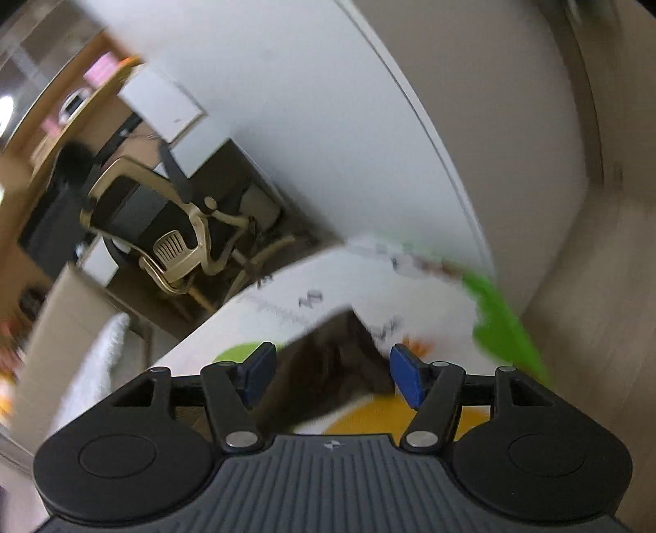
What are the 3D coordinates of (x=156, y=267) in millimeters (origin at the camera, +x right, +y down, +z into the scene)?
(-752, -53, 1163)

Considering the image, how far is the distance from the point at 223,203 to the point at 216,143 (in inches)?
15.08

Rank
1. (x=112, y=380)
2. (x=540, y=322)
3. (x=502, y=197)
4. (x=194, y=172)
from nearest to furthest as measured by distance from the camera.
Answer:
(x=502, y=197) < (x=540, y=322) < (x=112, y=380) < (x=194, y=172)

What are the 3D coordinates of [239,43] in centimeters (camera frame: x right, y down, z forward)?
(-18.8, -47.3, 46.1)

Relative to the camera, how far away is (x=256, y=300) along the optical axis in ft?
1.297

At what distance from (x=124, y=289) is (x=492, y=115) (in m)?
1.617

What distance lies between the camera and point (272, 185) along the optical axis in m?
1.491

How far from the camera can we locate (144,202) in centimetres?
112.6

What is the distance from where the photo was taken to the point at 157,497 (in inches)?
1.37

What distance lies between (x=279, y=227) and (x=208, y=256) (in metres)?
0.560

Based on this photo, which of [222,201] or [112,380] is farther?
[222,201]

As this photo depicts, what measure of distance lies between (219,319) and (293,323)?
0.442ft

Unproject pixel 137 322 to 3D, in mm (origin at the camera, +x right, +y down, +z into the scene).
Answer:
(-906, 198, 1214)

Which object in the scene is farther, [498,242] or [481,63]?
[498,242]

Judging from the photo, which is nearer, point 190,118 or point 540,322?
point 540,322

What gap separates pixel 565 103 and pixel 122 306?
178.7cm

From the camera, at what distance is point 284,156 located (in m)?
0.945

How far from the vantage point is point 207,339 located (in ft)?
1.266

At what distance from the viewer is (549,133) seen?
0.468 meters

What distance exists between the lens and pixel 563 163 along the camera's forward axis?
533 millimetres

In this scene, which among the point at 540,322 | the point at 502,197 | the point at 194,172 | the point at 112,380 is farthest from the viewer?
the point at 194,172

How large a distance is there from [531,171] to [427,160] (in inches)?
9.47

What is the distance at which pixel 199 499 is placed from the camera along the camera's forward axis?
0.120 ft
